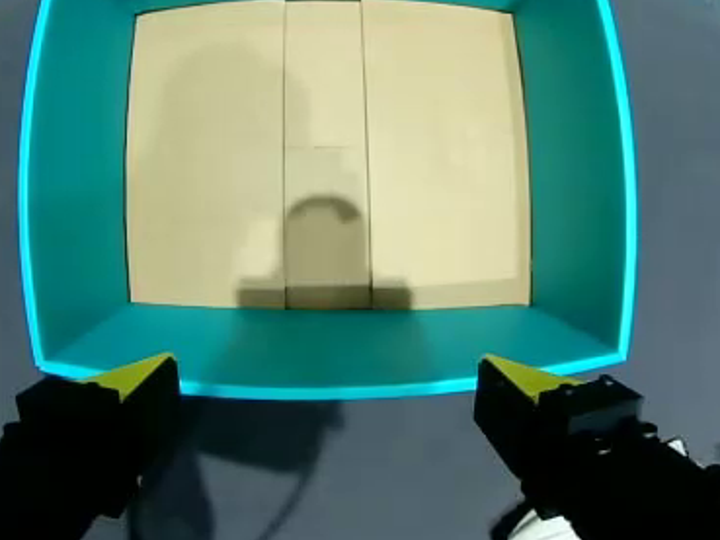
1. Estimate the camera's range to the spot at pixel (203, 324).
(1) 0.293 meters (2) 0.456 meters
1
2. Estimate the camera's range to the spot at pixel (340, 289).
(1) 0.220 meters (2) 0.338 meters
2
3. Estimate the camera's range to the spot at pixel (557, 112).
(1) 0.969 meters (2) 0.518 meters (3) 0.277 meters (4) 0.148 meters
3
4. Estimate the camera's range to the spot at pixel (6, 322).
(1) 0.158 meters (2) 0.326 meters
2
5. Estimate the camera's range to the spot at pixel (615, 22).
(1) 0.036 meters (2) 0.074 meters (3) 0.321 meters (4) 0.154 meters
3
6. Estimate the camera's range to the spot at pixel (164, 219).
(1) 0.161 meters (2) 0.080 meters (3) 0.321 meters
3
